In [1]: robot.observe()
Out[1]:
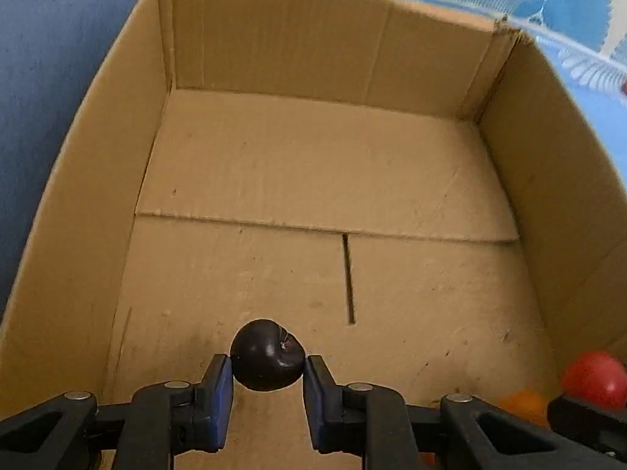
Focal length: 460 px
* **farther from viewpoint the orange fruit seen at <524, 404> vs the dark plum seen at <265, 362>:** the orange fruit
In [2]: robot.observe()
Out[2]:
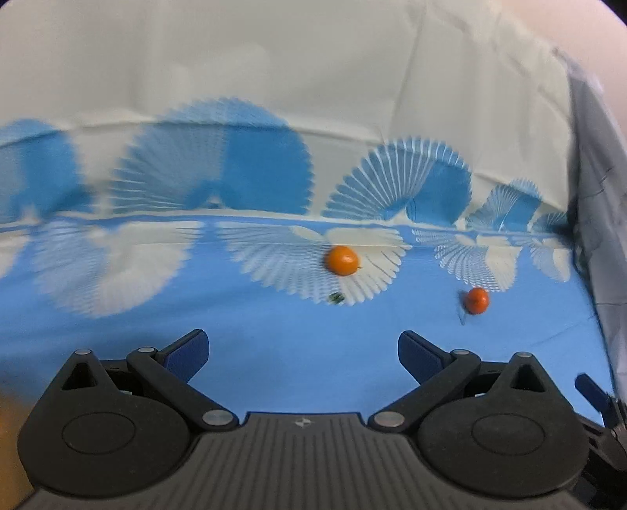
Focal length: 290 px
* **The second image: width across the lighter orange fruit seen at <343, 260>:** 1.8 in
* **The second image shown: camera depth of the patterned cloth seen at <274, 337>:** 12.0 in
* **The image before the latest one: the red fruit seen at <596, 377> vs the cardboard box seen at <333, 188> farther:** the cardboard box
